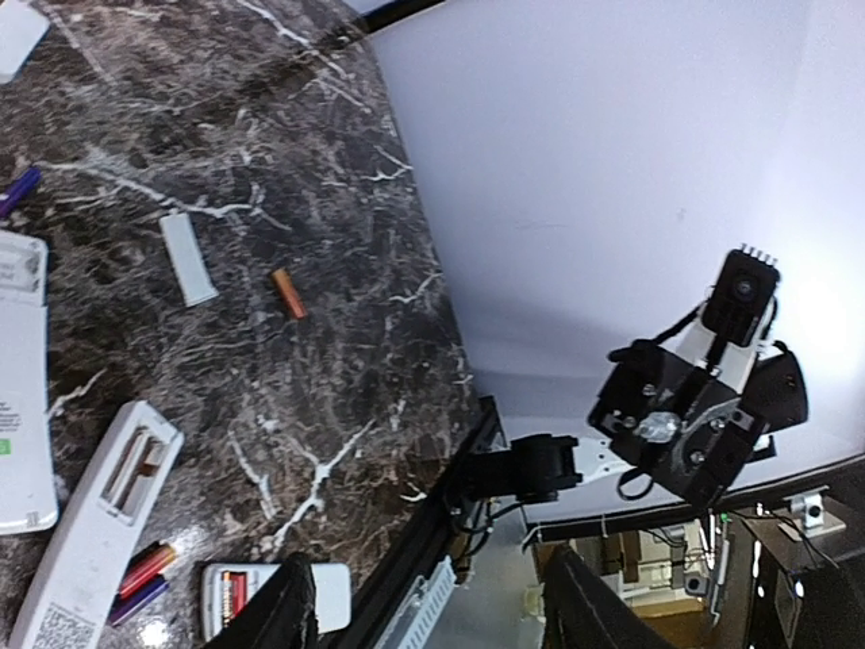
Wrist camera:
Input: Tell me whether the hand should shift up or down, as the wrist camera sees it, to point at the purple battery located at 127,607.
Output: Down.
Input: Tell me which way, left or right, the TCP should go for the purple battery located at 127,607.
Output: Pretty sure it's left.
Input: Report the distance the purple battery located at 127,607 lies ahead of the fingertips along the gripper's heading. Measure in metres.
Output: That'd be 0.035 m.
